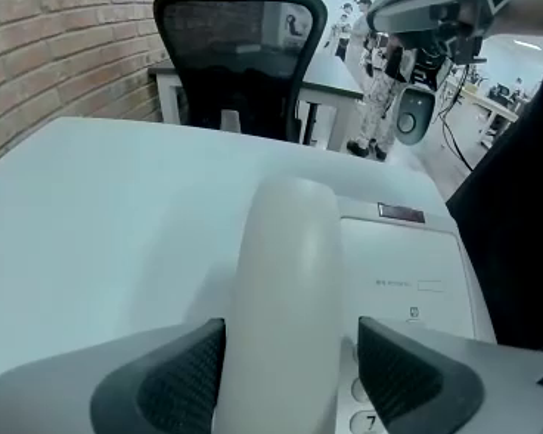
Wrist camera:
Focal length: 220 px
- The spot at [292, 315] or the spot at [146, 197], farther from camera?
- the spot at [146, 197]
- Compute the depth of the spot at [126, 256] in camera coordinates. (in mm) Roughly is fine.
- 195 mm
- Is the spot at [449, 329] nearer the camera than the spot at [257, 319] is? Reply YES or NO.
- NO
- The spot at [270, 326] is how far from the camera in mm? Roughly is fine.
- 81 mm
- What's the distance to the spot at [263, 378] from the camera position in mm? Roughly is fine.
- 72 mm
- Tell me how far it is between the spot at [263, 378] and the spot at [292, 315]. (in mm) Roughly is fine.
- 26 mm
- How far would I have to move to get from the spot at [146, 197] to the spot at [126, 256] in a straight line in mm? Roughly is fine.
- 82 mm
